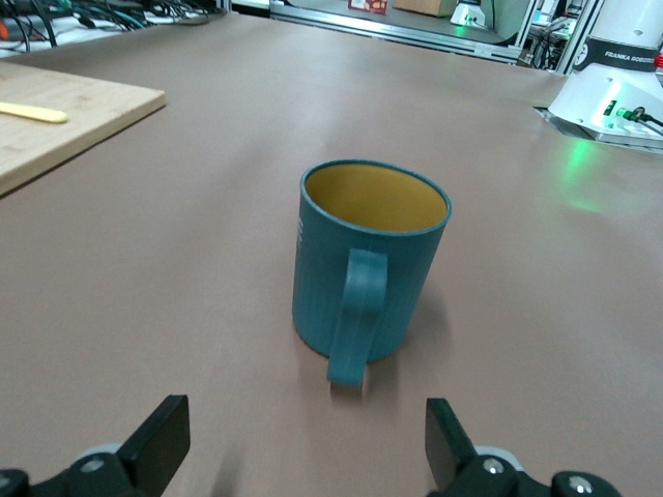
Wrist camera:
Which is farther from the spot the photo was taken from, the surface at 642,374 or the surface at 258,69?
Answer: surface at 258,69
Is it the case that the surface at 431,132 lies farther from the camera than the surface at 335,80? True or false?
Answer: false
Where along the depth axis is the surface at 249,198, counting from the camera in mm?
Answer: 374
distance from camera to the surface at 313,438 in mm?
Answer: 195
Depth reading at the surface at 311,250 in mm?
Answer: 203
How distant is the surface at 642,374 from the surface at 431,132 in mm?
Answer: 449
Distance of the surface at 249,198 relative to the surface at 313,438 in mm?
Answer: 239
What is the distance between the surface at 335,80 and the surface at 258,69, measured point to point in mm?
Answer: 152
